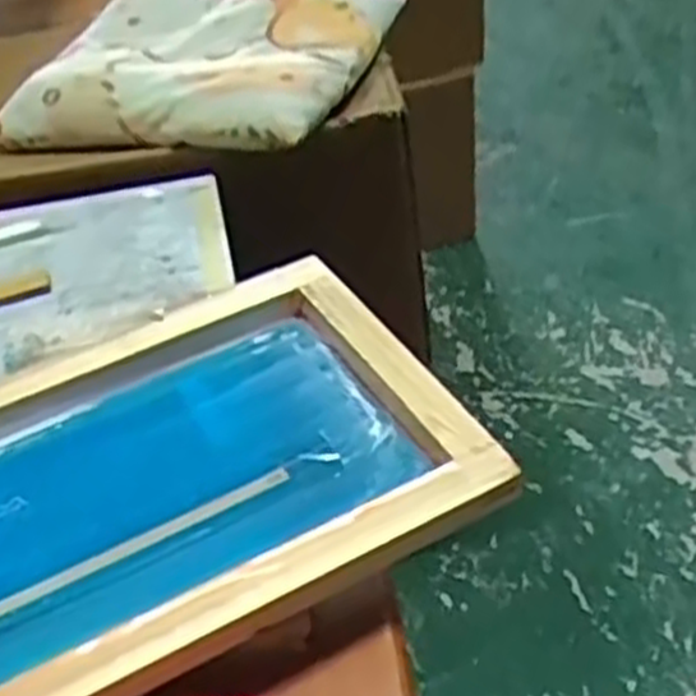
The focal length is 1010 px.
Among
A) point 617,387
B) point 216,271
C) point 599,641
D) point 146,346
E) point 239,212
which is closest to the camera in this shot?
point 146,346

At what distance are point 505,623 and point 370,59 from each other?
853 mm

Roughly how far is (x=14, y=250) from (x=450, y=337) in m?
1.106

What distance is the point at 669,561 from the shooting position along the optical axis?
154.0 cm

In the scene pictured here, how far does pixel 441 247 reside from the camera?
2.028 metres

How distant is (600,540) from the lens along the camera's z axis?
5.209 feet

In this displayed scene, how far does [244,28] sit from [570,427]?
93.8 cm

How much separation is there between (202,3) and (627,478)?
1.002 m

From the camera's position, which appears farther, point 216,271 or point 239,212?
point 239,212

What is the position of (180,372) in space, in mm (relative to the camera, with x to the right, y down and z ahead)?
(-131, 19, 804)

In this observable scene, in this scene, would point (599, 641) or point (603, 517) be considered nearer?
point (599, 641)

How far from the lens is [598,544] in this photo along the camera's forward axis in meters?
1.581

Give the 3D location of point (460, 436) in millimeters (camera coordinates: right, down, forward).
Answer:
(78, 61, 700)

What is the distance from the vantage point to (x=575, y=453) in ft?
5.655

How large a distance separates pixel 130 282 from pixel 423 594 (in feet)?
2.579

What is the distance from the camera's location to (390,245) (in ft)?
3.592

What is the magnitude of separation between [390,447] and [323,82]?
0.468 metres

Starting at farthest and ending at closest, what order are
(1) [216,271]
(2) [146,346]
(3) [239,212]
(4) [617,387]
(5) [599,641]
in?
(4) [617,387], (5) [599,641], (3) [239,212], (1) [216,271], (2) [146,346]

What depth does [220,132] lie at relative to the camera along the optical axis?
1.015 meters

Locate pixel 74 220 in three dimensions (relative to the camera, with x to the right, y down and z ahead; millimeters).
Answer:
(-265, -124, 1003)

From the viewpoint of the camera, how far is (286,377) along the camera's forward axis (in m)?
0.793

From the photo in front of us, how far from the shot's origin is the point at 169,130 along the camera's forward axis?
3.403ft

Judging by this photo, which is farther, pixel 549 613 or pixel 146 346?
pixel 549 613
